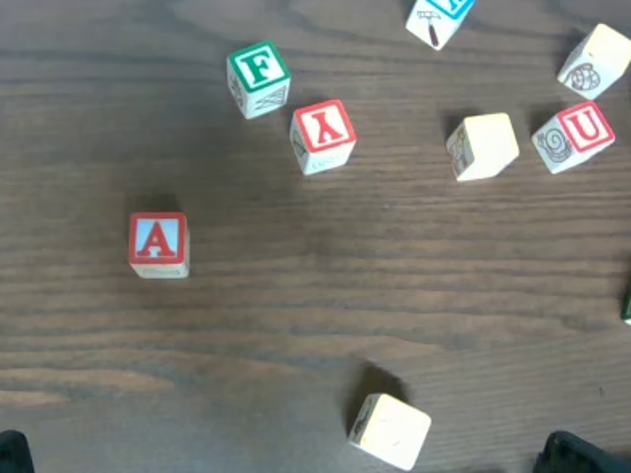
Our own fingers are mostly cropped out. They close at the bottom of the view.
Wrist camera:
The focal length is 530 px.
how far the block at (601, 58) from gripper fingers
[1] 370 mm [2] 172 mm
[1]
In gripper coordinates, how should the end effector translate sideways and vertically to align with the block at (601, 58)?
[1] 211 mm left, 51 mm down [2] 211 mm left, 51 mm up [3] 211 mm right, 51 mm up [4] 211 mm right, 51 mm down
[3]
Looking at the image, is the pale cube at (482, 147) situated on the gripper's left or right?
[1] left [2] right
[2]
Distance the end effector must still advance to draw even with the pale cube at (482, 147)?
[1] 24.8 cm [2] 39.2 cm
[1]
